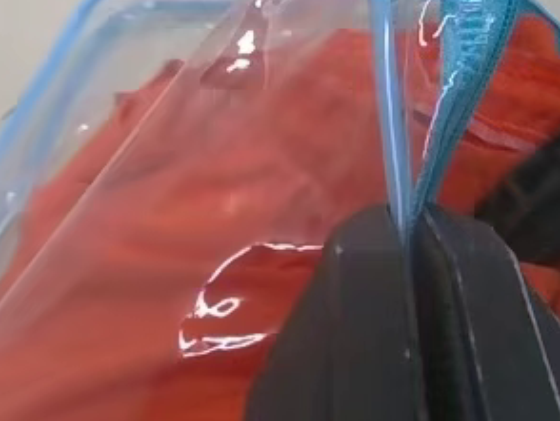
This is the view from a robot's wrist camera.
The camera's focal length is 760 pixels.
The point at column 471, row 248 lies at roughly 8 centimeters from the camera.
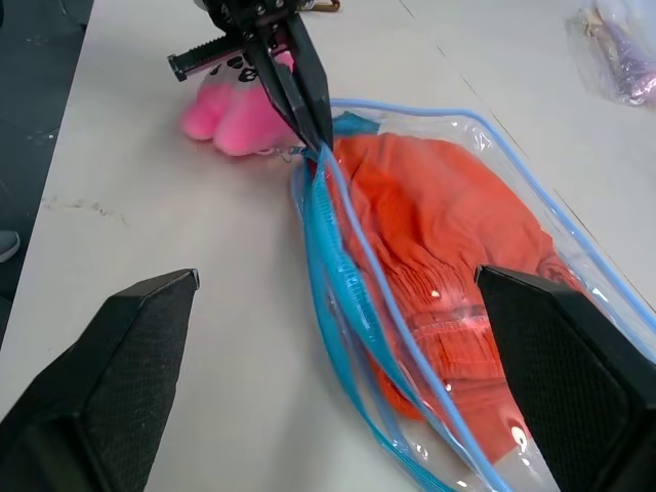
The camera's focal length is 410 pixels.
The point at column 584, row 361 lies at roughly 6 centimeters from the camera.
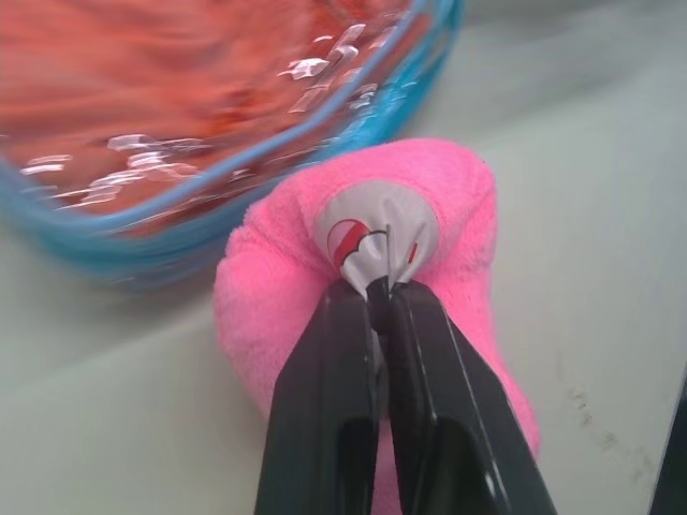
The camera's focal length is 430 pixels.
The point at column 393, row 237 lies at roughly 8 centimeters from the camera.
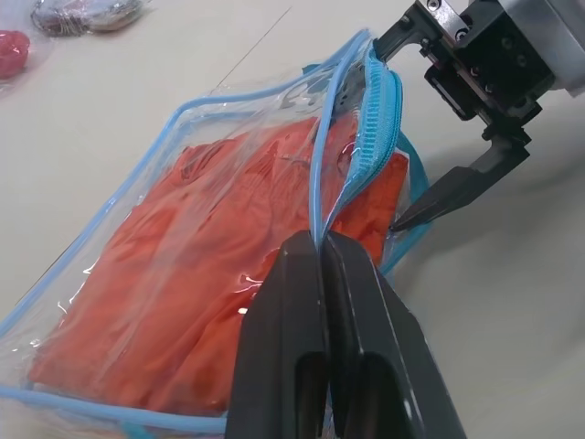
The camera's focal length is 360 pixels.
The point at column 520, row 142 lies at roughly 16 centimeters from the camera.
